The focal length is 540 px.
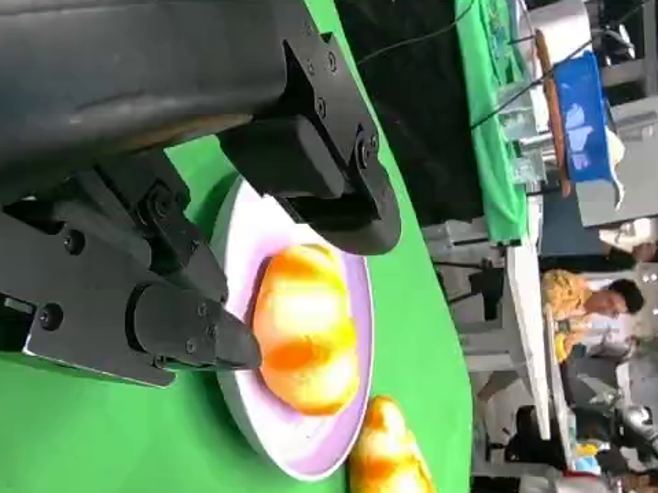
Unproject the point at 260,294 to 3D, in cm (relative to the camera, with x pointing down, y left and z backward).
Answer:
(2.7, 3.8, -29.8)

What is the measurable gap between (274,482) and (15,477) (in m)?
0.163

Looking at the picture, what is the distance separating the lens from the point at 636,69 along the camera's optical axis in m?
5.250

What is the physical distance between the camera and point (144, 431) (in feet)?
0.711

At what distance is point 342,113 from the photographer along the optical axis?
132 millimetres

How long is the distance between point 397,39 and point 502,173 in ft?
1.011

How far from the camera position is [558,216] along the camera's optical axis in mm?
1720

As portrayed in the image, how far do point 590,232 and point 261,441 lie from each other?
1.730 meters

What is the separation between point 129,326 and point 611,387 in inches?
103.70

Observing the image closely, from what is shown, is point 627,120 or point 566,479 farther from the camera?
point 566,479

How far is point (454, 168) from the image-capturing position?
1.022m

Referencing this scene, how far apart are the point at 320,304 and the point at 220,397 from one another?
72mm

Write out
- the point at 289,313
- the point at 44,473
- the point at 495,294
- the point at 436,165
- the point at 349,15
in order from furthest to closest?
the point at 495,294 > the point at 436,165 > the point at 349,15 > the point at 289,313 > the point at 44,473

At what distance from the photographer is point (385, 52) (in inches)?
36.27

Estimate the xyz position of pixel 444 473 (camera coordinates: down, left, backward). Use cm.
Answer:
(25.8, -13.0, -61.8)

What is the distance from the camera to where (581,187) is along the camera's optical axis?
134.0cm

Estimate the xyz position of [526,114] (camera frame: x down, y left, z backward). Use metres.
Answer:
(-0.234, -0.348, -0.975)

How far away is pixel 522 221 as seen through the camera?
3.528ft

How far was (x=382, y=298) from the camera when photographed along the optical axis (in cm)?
51.6

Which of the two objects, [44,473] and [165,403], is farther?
[165,403]

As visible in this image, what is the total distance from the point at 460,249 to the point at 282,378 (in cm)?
90.2

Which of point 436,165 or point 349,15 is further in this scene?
point 436,165

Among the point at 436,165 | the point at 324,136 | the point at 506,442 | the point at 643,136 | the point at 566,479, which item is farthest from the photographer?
the point at 506,442
